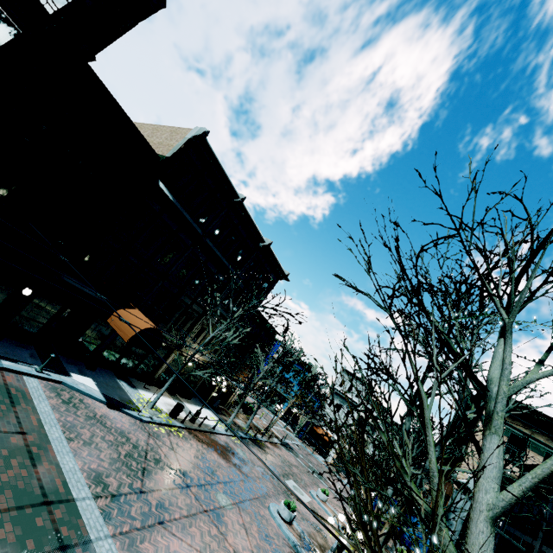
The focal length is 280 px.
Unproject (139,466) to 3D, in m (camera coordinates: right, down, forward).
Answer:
(-5.58, 7.72, 11.26)

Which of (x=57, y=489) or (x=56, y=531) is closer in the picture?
(x=56, y=531)

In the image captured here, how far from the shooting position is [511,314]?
3115mm

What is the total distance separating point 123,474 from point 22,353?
7.41m

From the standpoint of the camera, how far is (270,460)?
24062mm

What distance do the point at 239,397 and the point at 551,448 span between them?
2704 cm

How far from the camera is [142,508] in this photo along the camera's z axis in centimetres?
932

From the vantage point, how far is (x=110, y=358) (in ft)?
57.2

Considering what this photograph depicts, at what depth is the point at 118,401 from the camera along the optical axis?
1473 cm

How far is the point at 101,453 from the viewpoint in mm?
10422

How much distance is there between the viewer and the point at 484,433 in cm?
299

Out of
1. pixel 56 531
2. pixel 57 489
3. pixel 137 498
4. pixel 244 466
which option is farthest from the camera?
pixel 244 466

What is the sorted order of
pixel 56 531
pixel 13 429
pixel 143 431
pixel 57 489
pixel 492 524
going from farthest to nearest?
1. pixel 143 431
2. pixel 13 429
3. pixel 57 489
4. pixel 56 531
5. pixel 492 524

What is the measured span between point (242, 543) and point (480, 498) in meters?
12.7

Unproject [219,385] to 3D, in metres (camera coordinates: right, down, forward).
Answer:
(-3.77, 7.28, 18.41)

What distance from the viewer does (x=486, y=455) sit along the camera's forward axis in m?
2.83

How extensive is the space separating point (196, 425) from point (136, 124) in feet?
72.4

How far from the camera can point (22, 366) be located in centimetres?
1170

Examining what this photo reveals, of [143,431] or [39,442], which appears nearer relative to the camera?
[39,442]

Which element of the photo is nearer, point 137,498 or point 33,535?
point 33,535

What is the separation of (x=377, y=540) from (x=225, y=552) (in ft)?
36.9

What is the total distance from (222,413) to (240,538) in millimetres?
16307

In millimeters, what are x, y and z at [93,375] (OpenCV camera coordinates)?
(-10234, 5541, 15484)
